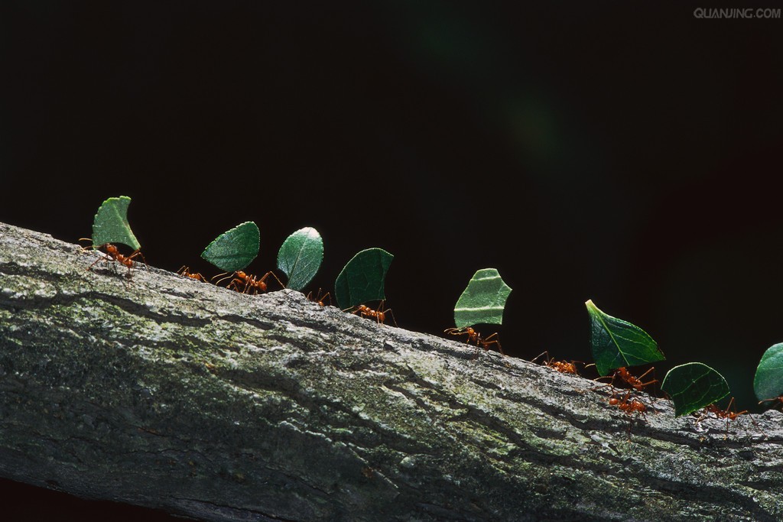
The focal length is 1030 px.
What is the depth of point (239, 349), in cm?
15.8
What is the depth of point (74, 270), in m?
0.161
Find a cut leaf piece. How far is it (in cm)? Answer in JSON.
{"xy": [618, 342], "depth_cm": 17.0}
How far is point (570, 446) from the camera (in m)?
0.159
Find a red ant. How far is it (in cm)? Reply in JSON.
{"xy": [247, 282], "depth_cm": 18.2}
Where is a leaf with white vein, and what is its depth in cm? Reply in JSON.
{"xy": [482, 299], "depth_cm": 17.6}
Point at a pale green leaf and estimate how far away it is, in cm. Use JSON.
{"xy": [300, 257], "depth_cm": 17.9}
